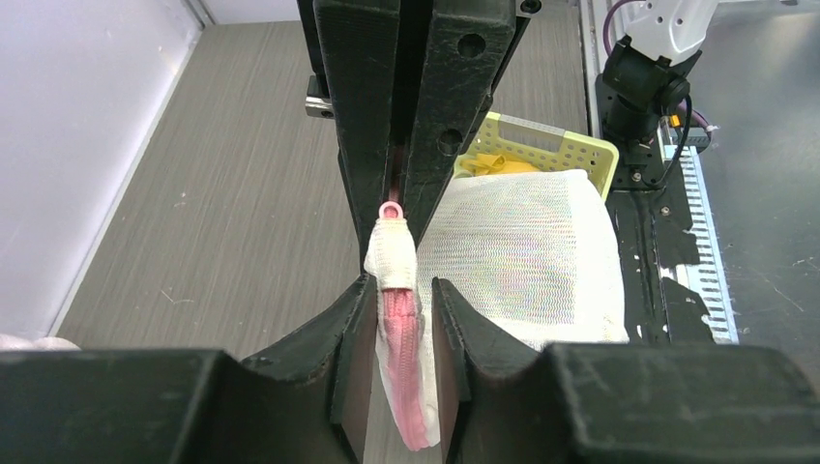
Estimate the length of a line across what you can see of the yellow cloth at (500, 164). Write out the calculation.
Actual size ≈ 9.1 cm
Endpoints: (461, 164), (532, 164)
Size in the image = 532 - 461 = 71 px
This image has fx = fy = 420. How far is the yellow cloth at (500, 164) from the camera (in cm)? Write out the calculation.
Distance from the camera = focal length × actual size / size in the image = 420 × 9.1 / 71 = 53.8 cm
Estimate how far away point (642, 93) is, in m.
0.462
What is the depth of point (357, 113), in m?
0.129
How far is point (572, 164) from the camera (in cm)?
51.7
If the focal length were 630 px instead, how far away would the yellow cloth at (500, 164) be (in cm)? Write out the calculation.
Distance from the camera = focal length × actual size / size in the image = 630 × 9.1 / 71 = 80.7 cm
